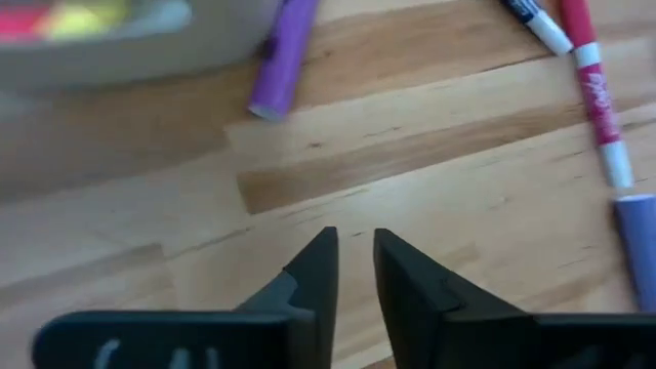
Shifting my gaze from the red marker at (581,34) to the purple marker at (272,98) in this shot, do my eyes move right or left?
left
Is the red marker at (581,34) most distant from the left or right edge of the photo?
left
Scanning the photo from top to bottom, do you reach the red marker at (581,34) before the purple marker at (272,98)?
yes
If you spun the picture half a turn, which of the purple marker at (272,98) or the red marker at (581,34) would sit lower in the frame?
the red marker
